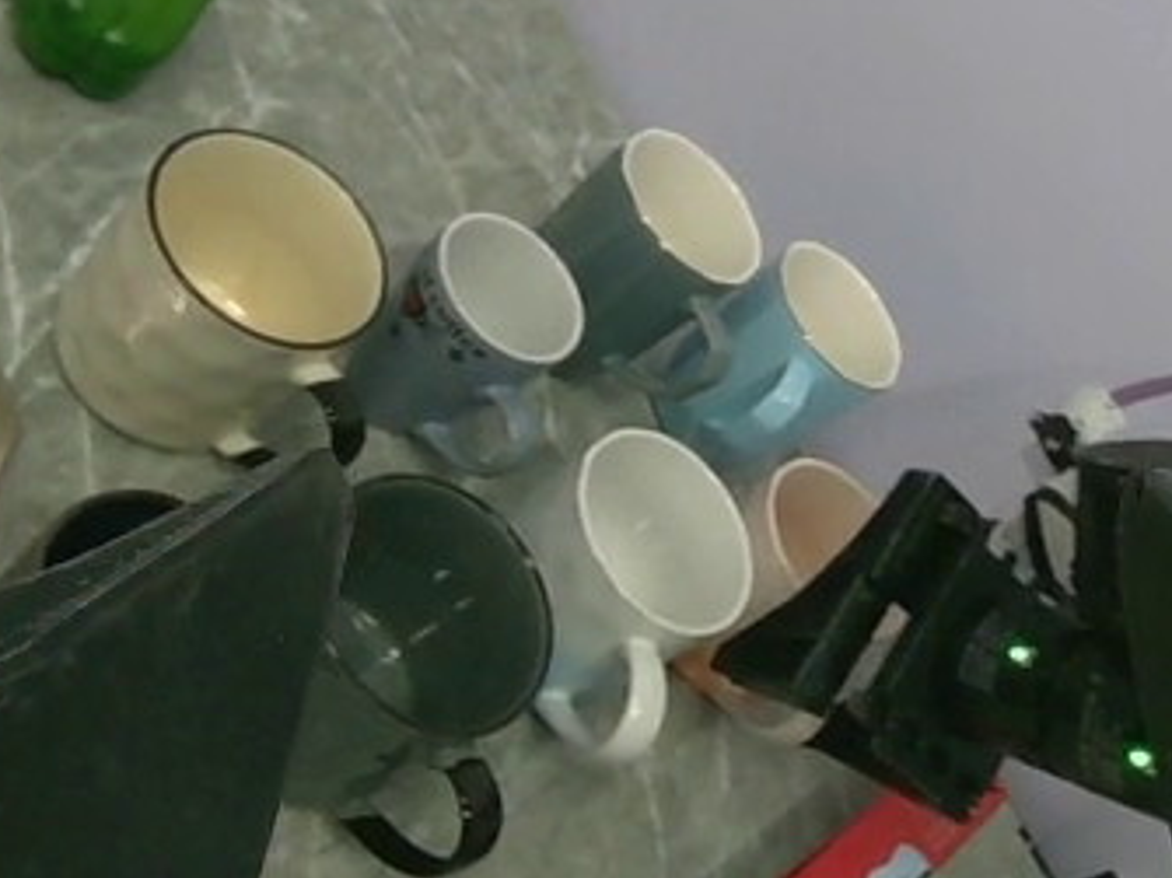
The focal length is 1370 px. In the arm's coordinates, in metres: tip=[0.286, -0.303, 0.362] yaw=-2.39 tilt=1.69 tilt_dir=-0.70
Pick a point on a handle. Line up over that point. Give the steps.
Handle: pixel (474, 778)
Where the gripper would land: below the picture
Offset right in the picture ≈ 0.122 m
Offset up in the picture ≈ 0.128 m
Picture right, in the arm's axes = (cos(yaw), sin(yaw)) = (cos(-2.39), sin(-2.39)) = (-0.731, -0.683)
Picture up, in the arm's axes = (-sin(yaw), cos(yaw)) = (0.683, -0.731)
Move = offset right × picture right + offset up × picture up = 0.122 × (-0.731, -0.683) + 0.128 × (0.683, -0.731) = (-0.002, -0.177) m
Target = tip + move = (0.286, -0.303) + (-0.002, -0.177) = (0.284, -0.480) m
Distance to move = √((-0.002)² + (-0.177)²) = 0.177 m
Lined up before the move (within 0.02 m)? 0.177 ≥ 0.02, so no
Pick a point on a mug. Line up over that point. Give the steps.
Mug: pixel (232, 278)
Where the gripper would land: below the picture
Offset right in the picture ≈ -0.008 m
Offset up in the picture ≈ 0.261 m
Picture right, in the arm's axes = (cos(yaw), sin(yaw)) = (cos(-2.39), sin(-2.39)) = (-0.731, -0.683)
Picture up, in the arm's axes = (-sin(yaw), cos(yaw)) = (0.683, -0.731)
Move = offset right × picture right + offset up × picture up = -0.008 × (-0.731, -0.683) + 0.261 × (0.683, -0.731) = (0.184, -0.185) m
Target = tip + move = (0.286, -0.303) + (0.184, -0.185) = (0.470, -0.488) m
Distance to move = √(0.184² + (-0.185)²) = 0.261 m
Lined up before the move (within 0.02 m)? 0.261 ≥ 0.02, so no
